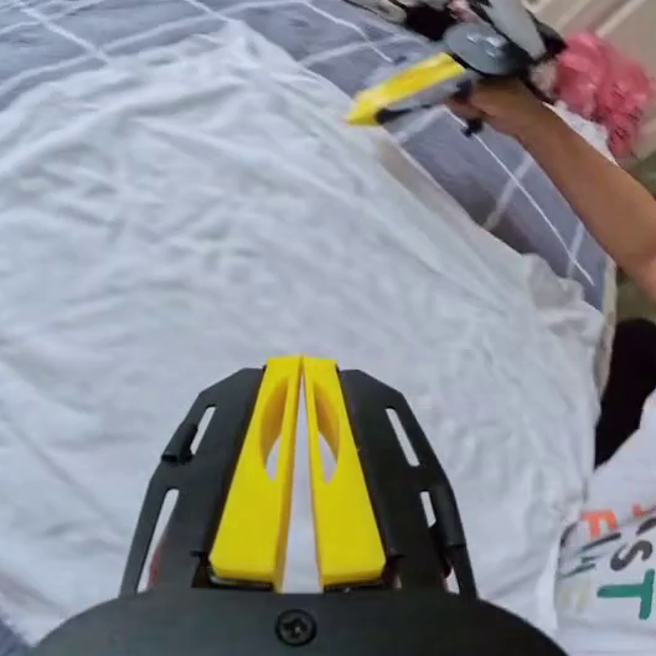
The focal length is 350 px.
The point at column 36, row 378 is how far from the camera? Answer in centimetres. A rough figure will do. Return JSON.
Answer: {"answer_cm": 19}
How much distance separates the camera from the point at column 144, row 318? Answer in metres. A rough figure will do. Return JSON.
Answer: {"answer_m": 0.24}
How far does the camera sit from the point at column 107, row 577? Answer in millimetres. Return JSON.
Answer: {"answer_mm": 166}
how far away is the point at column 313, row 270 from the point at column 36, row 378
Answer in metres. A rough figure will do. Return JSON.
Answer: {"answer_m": 0.24}
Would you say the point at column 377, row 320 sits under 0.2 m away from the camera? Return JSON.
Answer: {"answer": false}
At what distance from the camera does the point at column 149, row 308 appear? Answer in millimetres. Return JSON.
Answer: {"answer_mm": 240}
